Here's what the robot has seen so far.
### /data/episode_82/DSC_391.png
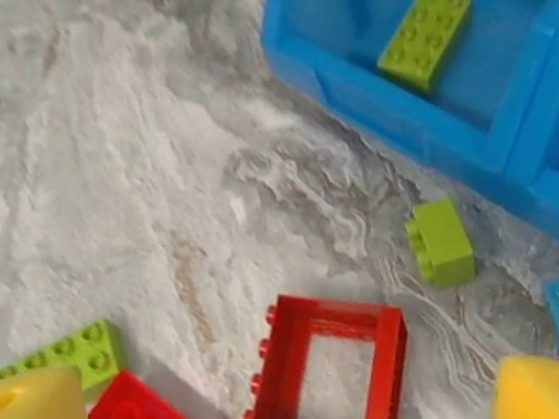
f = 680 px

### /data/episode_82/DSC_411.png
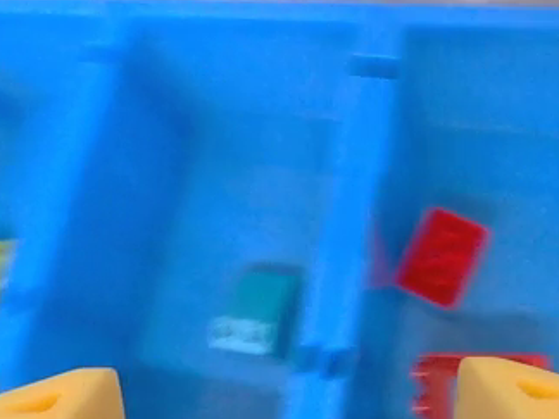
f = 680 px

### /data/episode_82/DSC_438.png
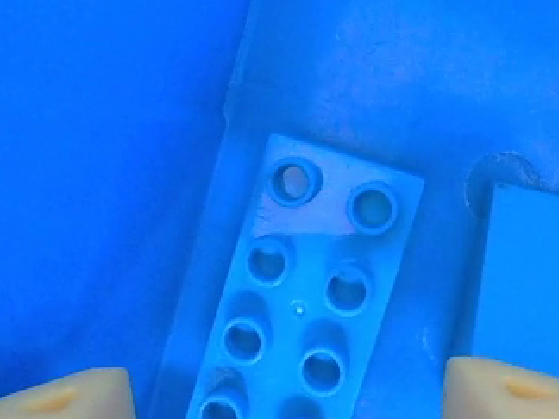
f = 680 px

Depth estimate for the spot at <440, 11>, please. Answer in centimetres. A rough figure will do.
14 centimetres.

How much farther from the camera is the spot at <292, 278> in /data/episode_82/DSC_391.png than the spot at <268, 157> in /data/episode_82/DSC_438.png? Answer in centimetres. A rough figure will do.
22 centimetres.

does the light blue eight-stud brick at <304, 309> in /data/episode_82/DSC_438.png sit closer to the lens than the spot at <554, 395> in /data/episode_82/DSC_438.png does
No.

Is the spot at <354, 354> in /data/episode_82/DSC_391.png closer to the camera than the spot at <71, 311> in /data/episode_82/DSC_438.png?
No.

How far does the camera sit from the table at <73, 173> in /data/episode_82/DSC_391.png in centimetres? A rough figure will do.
43 centimetres.

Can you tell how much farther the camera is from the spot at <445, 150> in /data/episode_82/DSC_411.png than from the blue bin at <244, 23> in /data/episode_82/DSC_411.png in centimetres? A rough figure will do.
5 centimetres.

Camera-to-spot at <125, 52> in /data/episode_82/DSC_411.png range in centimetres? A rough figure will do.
37 centimetres.

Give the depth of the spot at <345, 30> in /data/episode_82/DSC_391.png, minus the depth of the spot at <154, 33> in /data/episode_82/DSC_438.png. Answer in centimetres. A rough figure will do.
29 centimetres.

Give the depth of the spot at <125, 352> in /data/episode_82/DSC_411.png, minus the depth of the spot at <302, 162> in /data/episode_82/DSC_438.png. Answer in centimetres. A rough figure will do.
28 centimetres.

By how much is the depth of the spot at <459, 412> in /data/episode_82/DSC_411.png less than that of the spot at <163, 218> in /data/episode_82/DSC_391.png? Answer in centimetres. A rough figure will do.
30 centimetres.

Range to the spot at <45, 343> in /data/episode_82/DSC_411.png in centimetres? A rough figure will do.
34 centimetres.

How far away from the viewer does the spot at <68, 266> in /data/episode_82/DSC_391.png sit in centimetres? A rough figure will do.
39 centimetres.

